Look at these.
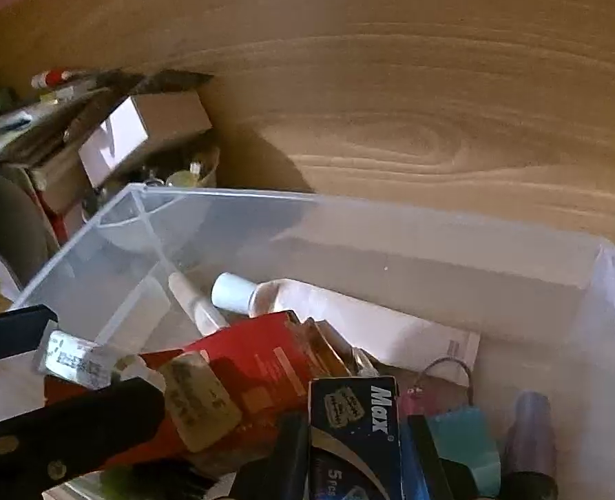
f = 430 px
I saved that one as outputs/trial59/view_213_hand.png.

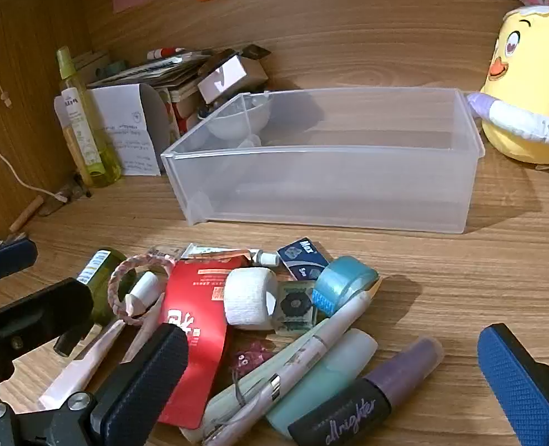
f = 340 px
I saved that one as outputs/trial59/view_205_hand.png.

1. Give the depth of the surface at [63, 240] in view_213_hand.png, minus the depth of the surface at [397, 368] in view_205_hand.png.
15.0 cm
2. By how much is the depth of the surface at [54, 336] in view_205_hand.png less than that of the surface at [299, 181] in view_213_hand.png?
21.4 cm
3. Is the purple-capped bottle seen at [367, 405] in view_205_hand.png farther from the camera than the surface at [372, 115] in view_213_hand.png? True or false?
false
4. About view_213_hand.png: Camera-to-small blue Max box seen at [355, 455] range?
approximately 10.9 cm
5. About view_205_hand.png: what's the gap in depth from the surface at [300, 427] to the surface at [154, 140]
approximately 29.9 cm
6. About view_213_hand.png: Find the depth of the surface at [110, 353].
approximately 12.5 cm
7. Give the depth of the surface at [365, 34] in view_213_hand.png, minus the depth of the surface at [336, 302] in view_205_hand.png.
5.0 cm
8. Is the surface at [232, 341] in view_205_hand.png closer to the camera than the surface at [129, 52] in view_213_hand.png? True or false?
true
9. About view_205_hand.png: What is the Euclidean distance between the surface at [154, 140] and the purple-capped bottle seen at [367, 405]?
approximately 40.5 cm
